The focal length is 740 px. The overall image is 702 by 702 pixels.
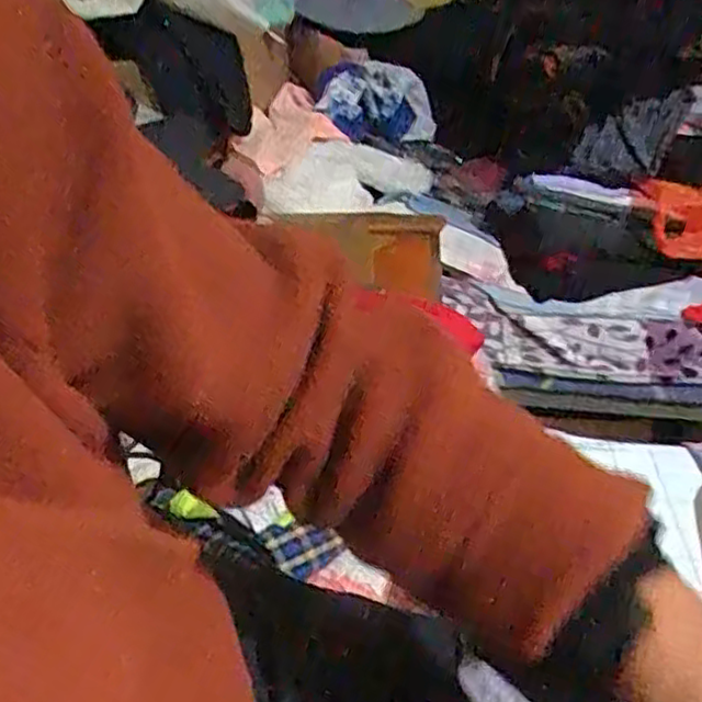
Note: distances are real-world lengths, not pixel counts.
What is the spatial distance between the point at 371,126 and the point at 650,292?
0.718 m

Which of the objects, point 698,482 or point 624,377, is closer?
point 698,482

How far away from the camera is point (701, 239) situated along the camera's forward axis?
1.147 meters

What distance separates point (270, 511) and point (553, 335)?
0.717 metres

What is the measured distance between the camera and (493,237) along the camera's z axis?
1.306m

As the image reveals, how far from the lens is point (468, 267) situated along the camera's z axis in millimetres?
1242

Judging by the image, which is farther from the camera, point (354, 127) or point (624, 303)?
point (354, 127)

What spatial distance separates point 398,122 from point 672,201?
1.886 ft

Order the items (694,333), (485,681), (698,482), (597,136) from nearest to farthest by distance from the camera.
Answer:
(485,681) → (698,482) → (694,333) → (597,136)

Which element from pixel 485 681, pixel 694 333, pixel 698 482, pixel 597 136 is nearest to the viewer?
pixel 485 681

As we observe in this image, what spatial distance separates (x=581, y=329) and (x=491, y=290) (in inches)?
6.04

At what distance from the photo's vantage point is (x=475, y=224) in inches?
52.57

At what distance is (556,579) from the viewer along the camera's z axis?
26.6 cm

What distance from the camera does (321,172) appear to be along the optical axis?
4.504 ft

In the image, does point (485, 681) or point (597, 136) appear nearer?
point (485, 681)

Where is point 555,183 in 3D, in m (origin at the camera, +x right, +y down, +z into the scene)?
(0.321, -0.262, 1.163)

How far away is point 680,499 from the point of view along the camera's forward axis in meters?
0.480

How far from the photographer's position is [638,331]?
44.69 inches

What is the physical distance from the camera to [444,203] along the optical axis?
1371 mm

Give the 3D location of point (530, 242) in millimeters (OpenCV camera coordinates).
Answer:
(315, -190, 1304)

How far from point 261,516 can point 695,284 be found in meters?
0.824

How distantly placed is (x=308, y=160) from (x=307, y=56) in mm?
208

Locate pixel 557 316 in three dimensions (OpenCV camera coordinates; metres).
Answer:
(0.327, -0.055, 1.175)
